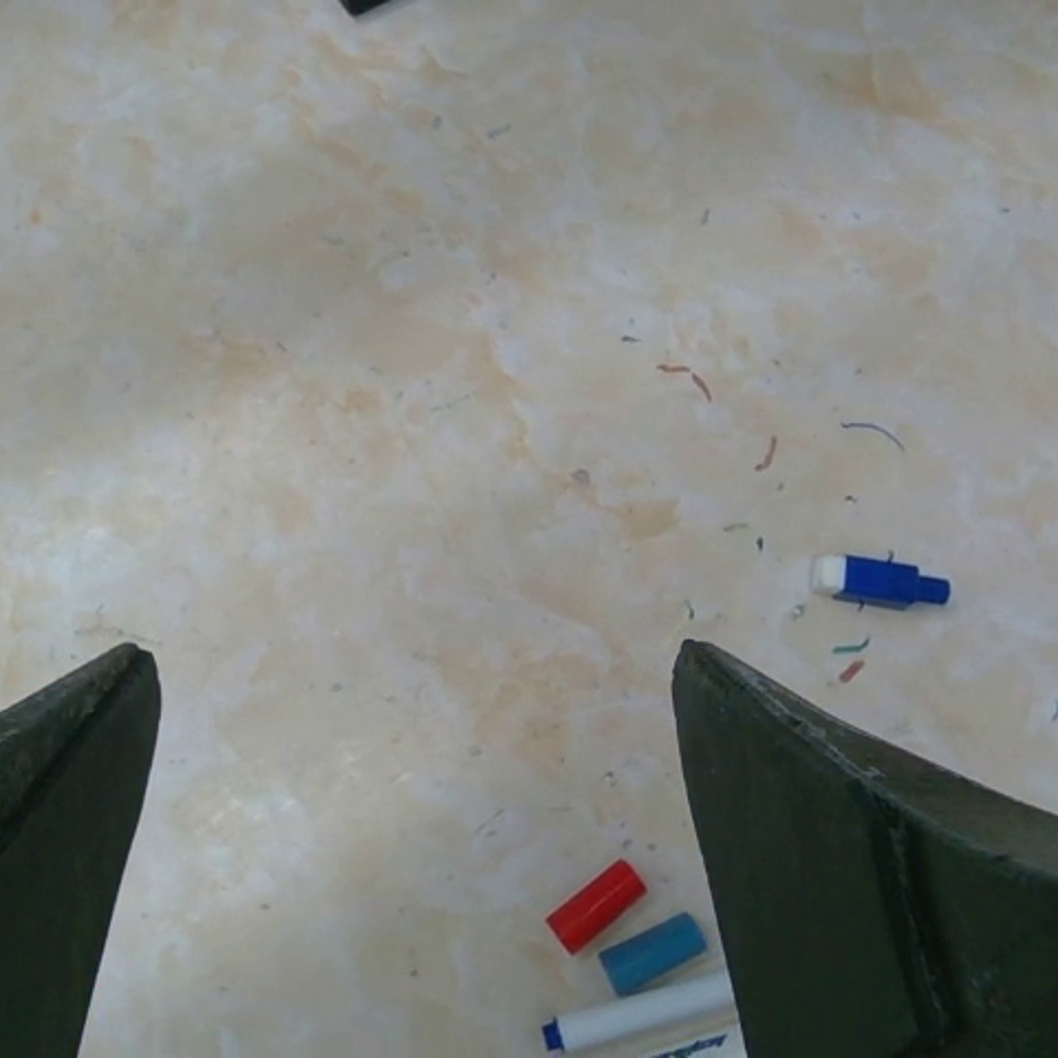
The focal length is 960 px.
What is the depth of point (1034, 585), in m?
0.310
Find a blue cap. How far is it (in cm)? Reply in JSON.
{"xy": [671, 942], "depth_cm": 28.0}
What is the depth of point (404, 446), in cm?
34.4
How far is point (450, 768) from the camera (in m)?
0.307
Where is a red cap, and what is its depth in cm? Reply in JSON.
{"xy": [594, 909], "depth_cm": 28.2}
